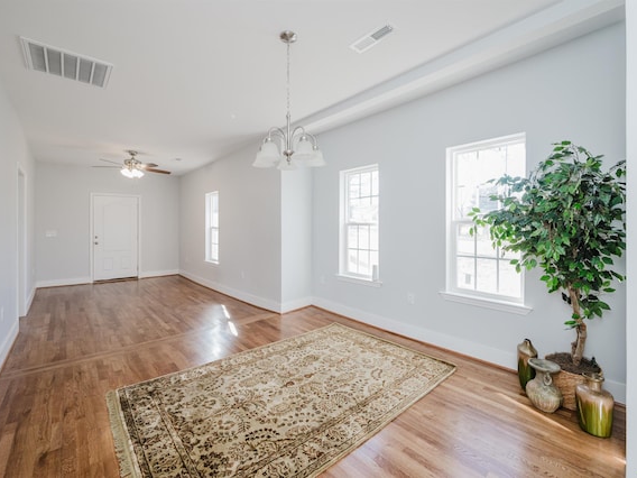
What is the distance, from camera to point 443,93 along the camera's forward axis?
3215mm

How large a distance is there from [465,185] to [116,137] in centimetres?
523

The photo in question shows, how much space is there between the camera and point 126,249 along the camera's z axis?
290 inches

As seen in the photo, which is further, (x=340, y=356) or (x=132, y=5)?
(x=340, y=356)

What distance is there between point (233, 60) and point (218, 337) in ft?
9.92

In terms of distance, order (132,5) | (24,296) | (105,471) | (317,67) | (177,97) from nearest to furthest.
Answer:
(105,471) → (132,5) → (317,67) → (177,97) → (24,296)

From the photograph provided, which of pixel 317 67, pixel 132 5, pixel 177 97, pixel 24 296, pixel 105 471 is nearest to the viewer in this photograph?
pixel 105 471

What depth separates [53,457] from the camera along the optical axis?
166 cm

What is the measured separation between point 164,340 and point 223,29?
10.8 feet

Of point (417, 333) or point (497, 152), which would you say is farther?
point (417, 333)

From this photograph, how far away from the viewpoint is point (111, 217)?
717 centimetres

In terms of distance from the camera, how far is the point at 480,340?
2.99 metres

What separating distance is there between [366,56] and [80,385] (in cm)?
379

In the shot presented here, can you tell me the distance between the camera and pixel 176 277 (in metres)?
7.73

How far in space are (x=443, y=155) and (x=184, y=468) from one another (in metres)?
3.43

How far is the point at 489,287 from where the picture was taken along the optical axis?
9.84 ft

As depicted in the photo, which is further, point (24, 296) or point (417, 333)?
point (24, 296)

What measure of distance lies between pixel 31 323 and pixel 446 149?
5864 mm

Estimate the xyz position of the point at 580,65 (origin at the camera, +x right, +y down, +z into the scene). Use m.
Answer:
(2.08, -1.38, 2.39)

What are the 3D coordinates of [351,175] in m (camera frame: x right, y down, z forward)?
(0.49, -0.95, 4.40)

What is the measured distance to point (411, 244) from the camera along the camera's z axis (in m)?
3.54

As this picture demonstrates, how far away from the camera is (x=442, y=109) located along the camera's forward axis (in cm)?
323

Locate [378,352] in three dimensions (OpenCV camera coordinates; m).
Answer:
(0.63, 1.21, 3.13)
